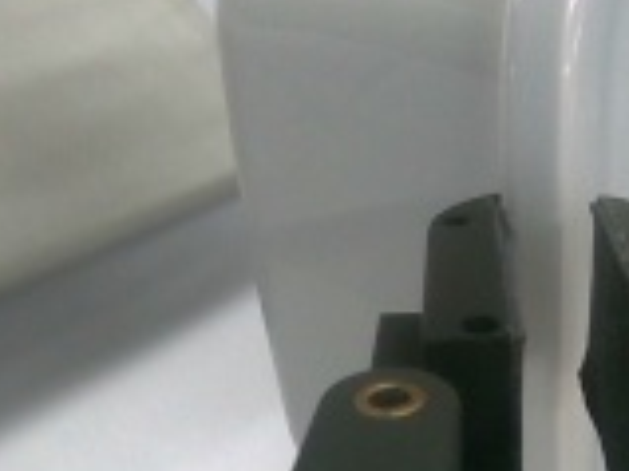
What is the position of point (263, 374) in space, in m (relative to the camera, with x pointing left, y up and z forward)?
(0.018, -0.052, 0.330)

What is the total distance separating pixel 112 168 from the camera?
1.144ft

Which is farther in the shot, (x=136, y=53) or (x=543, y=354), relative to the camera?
(x=136, y=53)

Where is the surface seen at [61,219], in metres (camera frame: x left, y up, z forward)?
(0.086, 0.005, 0.326)

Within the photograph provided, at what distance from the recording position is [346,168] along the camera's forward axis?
0.152 meters

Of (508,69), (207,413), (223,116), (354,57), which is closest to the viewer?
(508,69)

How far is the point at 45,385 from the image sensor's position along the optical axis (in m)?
0.299

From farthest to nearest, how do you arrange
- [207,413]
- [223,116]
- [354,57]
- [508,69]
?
[223,116] > [207,413] > [354,57] > [508,69]

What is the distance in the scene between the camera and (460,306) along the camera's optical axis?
85 mm

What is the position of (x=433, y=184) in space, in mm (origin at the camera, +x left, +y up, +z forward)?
(-19, 8, 136)

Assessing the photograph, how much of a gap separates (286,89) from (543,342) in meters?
0.066

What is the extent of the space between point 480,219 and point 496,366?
3.0cm

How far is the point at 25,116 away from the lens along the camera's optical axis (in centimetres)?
35.0

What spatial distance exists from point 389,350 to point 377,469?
0.081 feet

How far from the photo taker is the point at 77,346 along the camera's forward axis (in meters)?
0.312

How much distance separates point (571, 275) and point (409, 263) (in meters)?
0.039

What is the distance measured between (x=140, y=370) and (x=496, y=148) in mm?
218

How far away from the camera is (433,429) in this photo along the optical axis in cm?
6.9

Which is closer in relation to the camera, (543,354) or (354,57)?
(543,354)

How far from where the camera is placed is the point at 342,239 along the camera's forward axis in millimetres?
160

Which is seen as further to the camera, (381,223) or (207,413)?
(207,413)

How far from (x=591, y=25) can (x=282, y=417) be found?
0.778 ft

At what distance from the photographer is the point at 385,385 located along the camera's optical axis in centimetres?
7.6
